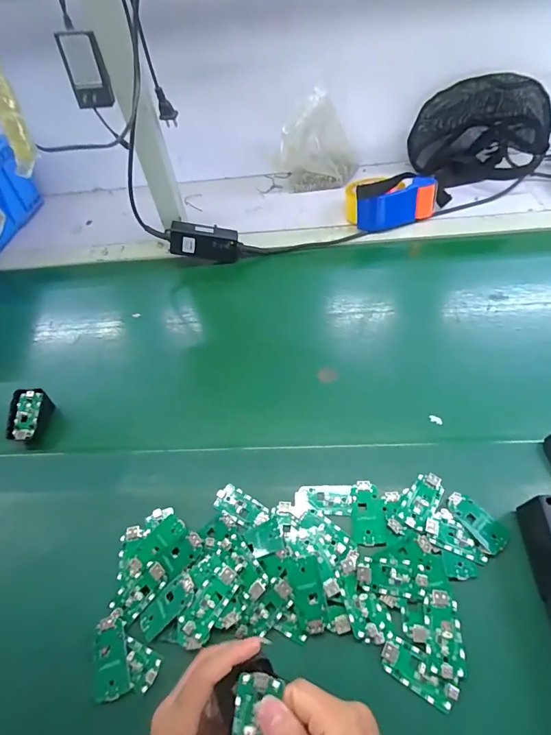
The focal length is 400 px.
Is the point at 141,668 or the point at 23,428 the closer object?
the point at 141,668

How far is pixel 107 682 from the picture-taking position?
1.196 feet

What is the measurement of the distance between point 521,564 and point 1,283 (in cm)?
98.5

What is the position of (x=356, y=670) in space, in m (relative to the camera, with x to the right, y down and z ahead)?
(0.071, 0.268, 0.356)

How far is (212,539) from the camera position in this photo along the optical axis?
42.3 cm

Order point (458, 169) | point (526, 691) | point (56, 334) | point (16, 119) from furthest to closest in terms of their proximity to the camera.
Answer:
point (458, 169) → point (56, 334) → point (526, 691) → point (16, 119)

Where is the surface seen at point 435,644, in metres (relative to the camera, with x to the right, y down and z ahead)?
(0.141, 0.244, 0.356)

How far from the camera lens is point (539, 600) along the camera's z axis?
372 mm

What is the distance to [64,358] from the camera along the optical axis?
24.34 inches

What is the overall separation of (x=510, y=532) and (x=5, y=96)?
547 mm

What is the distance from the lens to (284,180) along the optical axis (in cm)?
90.5

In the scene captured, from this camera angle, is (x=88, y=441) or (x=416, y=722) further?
(x=88, y=441)

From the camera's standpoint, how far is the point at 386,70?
2.880ft

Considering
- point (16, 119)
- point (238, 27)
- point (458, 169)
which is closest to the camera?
point (16, 119)

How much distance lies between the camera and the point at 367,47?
2.758 feet

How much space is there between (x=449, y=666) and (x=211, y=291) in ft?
2.03

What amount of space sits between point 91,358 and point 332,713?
0.54m

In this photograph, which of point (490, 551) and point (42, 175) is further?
point (42, 175)

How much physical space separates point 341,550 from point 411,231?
0.55m

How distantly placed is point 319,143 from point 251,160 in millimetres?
174

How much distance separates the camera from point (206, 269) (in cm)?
74.9

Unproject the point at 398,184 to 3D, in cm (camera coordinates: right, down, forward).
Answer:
(22.4, -33.4, 73.5)

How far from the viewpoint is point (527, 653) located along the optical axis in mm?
351
